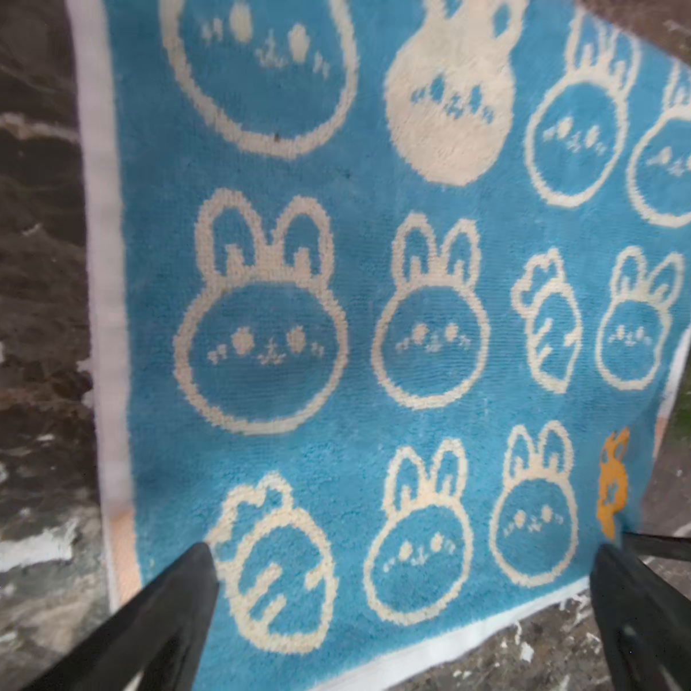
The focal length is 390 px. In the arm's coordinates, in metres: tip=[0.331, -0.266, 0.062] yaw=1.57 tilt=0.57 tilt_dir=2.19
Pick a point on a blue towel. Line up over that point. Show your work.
Blue towel: pixel (407, 200)
Going straight down, the gripper lands at: (331, 481)
Error right in the picture ≈ 0.028 m
Error up in the picture ≈ 0.091 m
Picture right, in the arm's axes = (cos(yaw), sin(yaw)) = (cos(1.57), sin(1.57)) = (0.001, 1.000)
Picture up, in the arm's axes = (-sin(yaw), cos(yaw)) = (-1.000, 0.001)
Move = error right · picture right + error up · picture up = 0.028 · (0.001, 1.000) + 0.091 · (-1.000, 0.001) = (-0.091, 0.028) m
New position = tip + move = (0.331, -0.266) + (-0.091, 0.028) = (0.240, -0.238) m
Length of the move = √((-0.091)² + 0.028²) = 0.095 m
Already lined up (within 0.02 m)? 0.095 ≥ 0.02, so no
